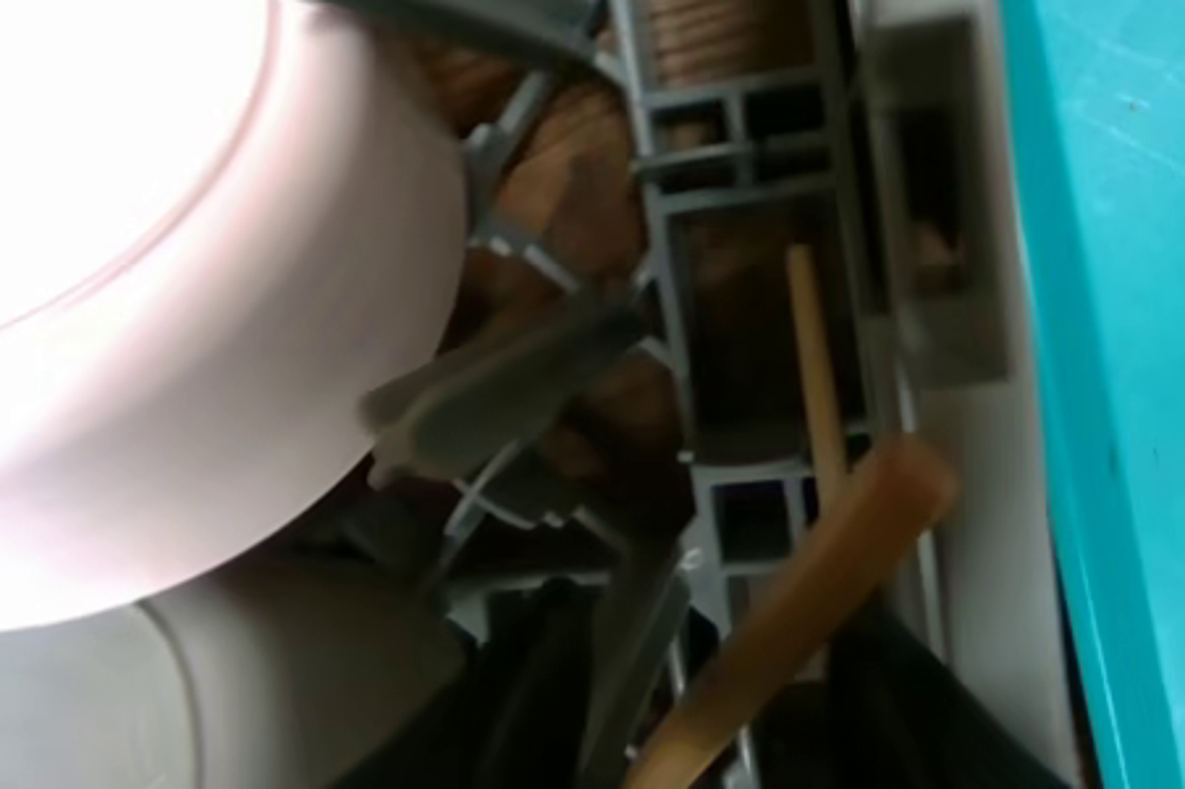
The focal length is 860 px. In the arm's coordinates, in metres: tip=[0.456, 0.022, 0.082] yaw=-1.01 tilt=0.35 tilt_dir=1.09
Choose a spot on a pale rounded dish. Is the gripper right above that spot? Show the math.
Pale rounded dish: pixel (108, 698)
Where the gripper would land: (774, 445)
Error right in the image ≈ -0.082 m
Error up in the image ≈ -0.021 m
Image right, in the arm's axes = (cos(yaw), sin(yaw)) = (cos(-1.01), sin(-1.01)) = (0.532, -0.847)
Image up, in the arm's axes = (-sin(yaw), cos(yaw)) = (0.847, 0.532)
Move = error right · image right + error up · image up = -0.082 · (0.532, -0.847) + (-0.021) · (0.847, 0.532) = (-0.061, 0.058) m
Target = tip + move = (0.456, 0.022) + (-0.061, 0.058) = (0.395, 0.080) m
Length of the move = √((-0.061)² + 0.058²) = 0.084 m
Lined up (within 0.02 m)? 0.084 ≥ 0.02, so no
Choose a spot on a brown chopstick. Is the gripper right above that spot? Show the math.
Brown chopstick: pixel (819, 384)
Where the gripper would land: (774, 445)
Error right in the image ≈ 0.008 m
Error up in the image ≈ 0.013 m
Image right, in the arm's axes = (cos(yaw), sin(yaw)) = (cos(-1.01), sin(-1.01)) = (0.532, -0.847)
Image up, in the arm's axes = (-sin(yaw), cos(yaw)) = (0.847, 0.532)
Move = error right · image right + error up · image up = 0.008 · (0.532, -0.847) + 0.013 · (0.847, 0.532) = (0.015, 0.000) m
Target = tip + move = (0.456, 0.022) + (0.015, 0.000) = (0.471, 0.022) m
Length of the move = √(0.015² + 0.000²) = 0.015 m
Lined up (within 0.02 m)? 0.015 < 0.02, so yes
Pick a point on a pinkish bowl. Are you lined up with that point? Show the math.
Pinkish bowl: pixel (108, 213)
Where the gripper would land: (774, 445)
Error right in the image ≈ -0.064 m
Error up in the image ≈ 0.045 m
Image right, in the arm's axes = (cos(yaw), sin(yaw)) = (cos(-1.01), sin(-1.01)) = (0.532, -0.847)
Image up, in the arm's axes = (-sin(yaw), cos(yaw)) = (0.847, 0.532)
Move = error right · image right + error up · image up = -0.064 · (0.532, -0.847) + 0.045 · (0.847, 0.532) = (0.004, 0.078) m
Target = tip + move = (0.456, 0.022) + (0.004, 0.078) = (0.460, 0.100) m
Length of the move = √(0.004² + 0.078²) = 0.078 m
Lined up (within 0.02 m)? 0.078 ≥ 0.02, so no
